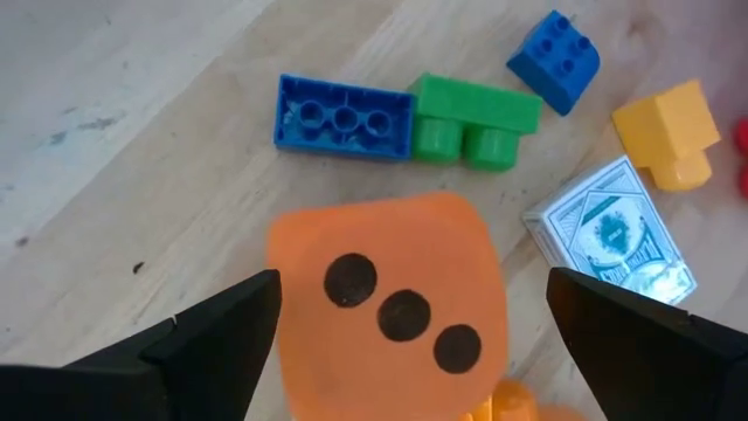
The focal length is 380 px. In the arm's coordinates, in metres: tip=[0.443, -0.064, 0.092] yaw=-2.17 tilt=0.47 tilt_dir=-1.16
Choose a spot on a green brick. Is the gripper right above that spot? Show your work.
Green brick: at (476, 104)
Going straight down, the gripper lands at: (397, 275)
Offset right in the picture ≈ 0.054 m
Offset up in the picture ≈ 0.075 m
Picture right, in the arm's axes = (cos(yaw), sin(yaw)) = (cos(-2.17), sin(-2.17)) = (-0.564, -0.826)
Picture up, in the arm's axes = (-sin(yaw), cos(yaw)) = (0.826, -0.564)
Move = offset right * picture right + offset up * picture up = 0.054 * (-0.564, -0.826) + 0.075 * (0.826, -0.564) = (0.031, -0.087) m
Goal = tip + move = (0.443, -0.064) + (0.031, -0.087) = (0.474, -0.151) m
Length of the move = sqrt(0.031^2 + (-0.087)^2) = 0.092 m
Lined up (within 0.02 m)? 0.092 >= 0.02, so no
